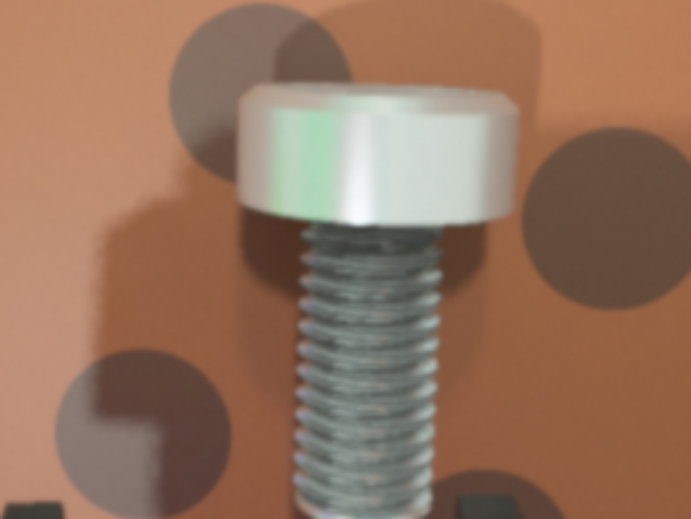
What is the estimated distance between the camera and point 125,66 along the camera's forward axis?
171mm

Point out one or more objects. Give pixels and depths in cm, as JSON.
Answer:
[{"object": "bolt", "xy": [372, 268], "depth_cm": 15.2}]

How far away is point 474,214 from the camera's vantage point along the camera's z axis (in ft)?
0.469

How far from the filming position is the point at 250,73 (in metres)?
0.172

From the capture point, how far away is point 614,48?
0.173 m
